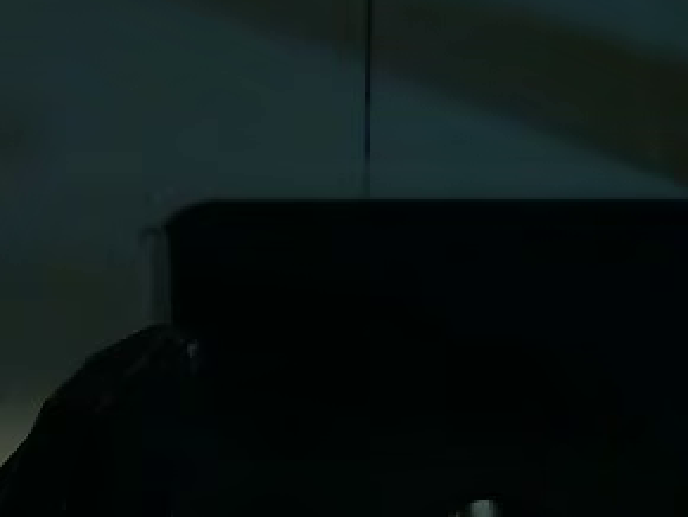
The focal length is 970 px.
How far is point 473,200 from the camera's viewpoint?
0.636 m

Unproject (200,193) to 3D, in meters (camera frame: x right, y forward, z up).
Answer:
(-0.094, 0.644, 0.044)

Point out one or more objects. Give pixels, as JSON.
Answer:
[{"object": "tiled floor", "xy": [84, 15]}]

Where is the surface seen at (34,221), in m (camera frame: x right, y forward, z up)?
(-0.204, 0.649, 0.025)

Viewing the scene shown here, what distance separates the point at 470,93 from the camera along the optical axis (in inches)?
25.19

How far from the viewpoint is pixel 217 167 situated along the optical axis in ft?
2.117

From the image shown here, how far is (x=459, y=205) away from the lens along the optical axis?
0.636 metres

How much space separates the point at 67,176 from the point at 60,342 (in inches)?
4.32

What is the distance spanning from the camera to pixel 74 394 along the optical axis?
0.299ft

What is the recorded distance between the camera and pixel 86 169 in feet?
2.129

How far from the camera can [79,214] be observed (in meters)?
0.647

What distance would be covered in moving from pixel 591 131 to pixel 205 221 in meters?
0.263

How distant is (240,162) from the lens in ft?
2.115
